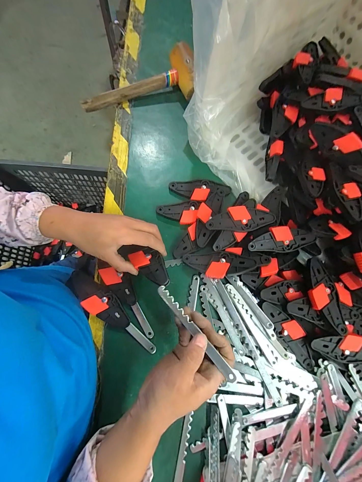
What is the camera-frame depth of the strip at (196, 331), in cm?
26.5
